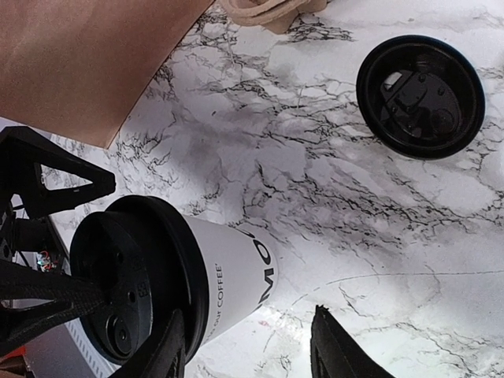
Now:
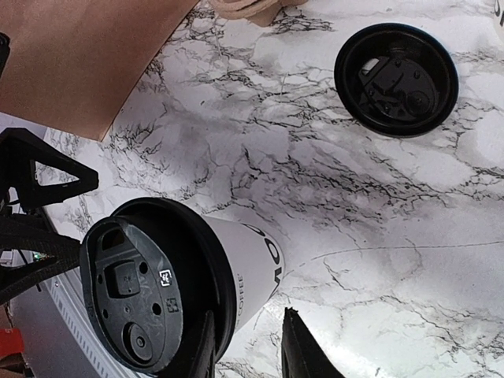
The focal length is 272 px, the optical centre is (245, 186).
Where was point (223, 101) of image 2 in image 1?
[236, 112]
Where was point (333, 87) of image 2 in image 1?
[353, 102]
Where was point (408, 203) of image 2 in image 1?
[429, 228]
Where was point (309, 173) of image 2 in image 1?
[327, 193]
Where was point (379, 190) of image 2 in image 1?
[400, 213]
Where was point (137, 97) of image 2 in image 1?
[145, 104]
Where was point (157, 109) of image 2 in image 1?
[165, 118]
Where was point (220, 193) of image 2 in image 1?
[232, 210]
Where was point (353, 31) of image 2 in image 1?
[376, 42]
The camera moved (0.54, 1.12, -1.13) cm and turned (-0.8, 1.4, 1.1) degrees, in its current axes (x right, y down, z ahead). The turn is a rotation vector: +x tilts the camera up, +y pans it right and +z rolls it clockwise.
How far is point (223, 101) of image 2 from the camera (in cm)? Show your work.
Match in image 1: (236, 112)
Lens distortion: small
Without the rotation = (236, 112) rotated by (0.8, -1.4, -1.1) degrees = (228, 108)
Parallax in y = 108 - 101 = 7 px, too small to triangulate
Depth ≈ 24.9 cm
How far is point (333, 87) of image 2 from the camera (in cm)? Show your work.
Match in image 1: (353, 102)
Lens distortion: too large to triangulate
Depth ≈ 19.8 cm
